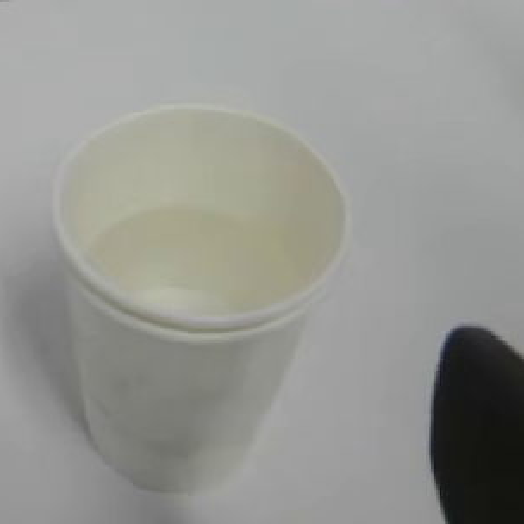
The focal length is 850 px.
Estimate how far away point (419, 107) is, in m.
0.389
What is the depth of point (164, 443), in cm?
21.2
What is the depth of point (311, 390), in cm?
26.2
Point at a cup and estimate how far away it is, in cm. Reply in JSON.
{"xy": [200, 224], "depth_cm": 25.1}
